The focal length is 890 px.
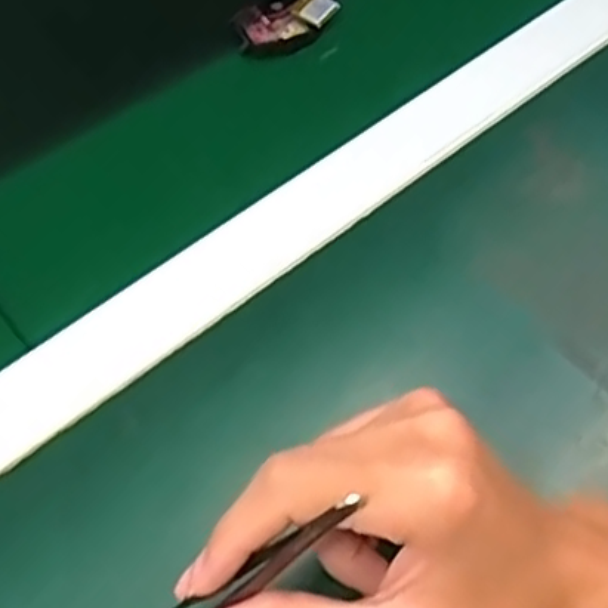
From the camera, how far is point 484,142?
46.6 cm

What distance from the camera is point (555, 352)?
406mm

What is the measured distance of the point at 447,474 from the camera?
0.881 feet

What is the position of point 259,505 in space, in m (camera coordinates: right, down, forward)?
(-0.012, 0.059, 0.273)

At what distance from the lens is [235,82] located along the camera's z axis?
0.553m

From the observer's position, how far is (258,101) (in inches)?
22.00

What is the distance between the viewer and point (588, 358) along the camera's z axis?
0.405 meters

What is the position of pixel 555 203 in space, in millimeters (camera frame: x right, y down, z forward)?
(131, -53, 449)

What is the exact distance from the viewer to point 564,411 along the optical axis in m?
0.392

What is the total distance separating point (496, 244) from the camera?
0.436 meters

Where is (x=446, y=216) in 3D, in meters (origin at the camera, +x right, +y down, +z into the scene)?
(0.073, -0.045, 0.444)

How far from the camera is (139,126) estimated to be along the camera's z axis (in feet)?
1.899
